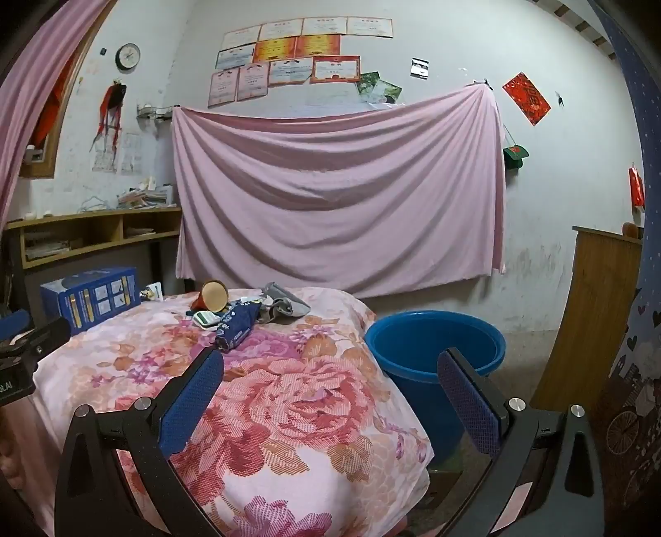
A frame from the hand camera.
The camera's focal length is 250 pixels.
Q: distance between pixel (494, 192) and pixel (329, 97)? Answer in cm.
~99.6 cm
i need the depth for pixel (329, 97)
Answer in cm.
Roughly 111.4 cm from the viewpoint.
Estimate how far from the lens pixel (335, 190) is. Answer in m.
That's 1.171 m.
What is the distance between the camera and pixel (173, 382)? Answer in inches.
Maybe 3.0 in.
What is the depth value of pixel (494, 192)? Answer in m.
Depth: 1.054 m.
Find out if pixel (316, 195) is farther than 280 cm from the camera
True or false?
False
